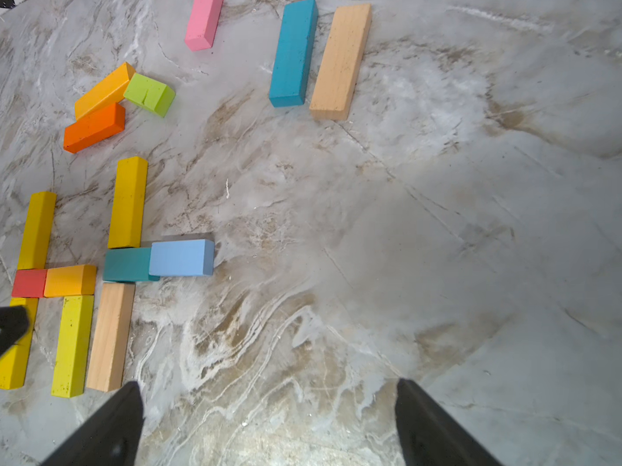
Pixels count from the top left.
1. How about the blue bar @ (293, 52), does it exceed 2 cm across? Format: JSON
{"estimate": true}
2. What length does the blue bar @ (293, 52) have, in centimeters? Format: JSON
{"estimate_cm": 9.5}
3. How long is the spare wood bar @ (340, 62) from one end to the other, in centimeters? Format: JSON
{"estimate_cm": 9.4}
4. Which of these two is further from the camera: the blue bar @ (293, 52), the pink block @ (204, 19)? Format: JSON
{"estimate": "pink block"}
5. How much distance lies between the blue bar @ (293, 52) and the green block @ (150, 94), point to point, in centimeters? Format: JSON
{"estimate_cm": 16.3}
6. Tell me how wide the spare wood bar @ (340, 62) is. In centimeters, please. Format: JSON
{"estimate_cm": 3.2}
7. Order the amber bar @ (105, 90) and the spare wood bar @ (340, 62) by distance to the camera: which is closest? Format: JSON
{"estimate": "spare wood bar"}
